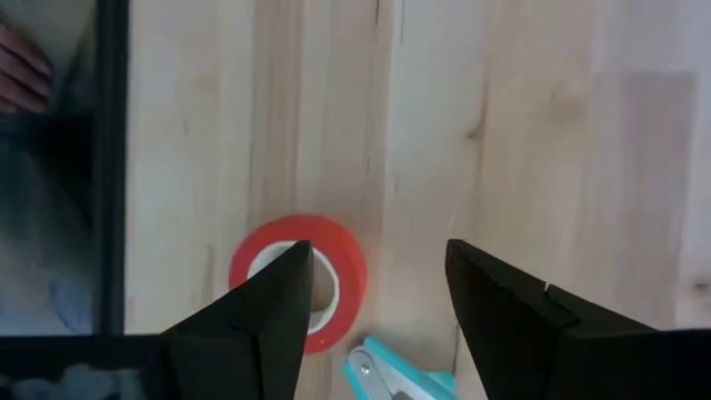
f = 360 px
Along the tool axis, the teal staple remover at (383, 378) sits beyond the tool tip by 3.5 cm.
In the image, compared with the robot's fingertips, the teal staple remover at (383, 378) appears lower.
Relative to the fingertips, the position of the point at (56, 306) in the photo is lower.
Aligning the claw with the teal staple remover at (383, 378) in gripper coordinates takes 0.3 cm right and 8.4 cm down.
